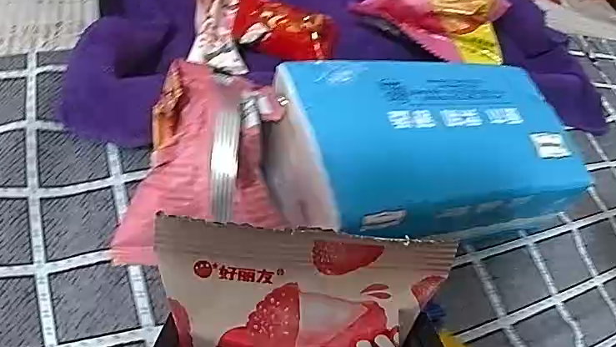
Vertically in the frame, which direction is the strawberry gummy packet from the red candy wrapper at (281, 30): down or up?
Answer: down
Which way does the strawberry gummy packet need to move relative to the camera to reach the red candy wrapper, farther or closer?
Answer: farther
